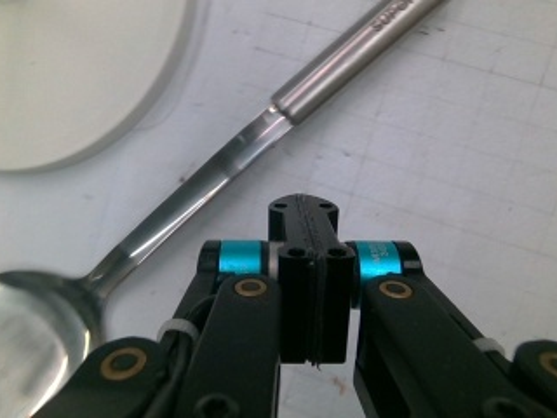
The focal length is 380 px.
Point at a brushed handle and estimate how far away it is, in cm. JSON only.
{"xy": [296, 100], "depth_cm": 19.5}
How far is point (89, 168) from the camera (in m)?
0.22
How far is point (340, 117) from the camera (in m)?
0.20
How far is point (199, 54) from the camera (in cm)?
20.6
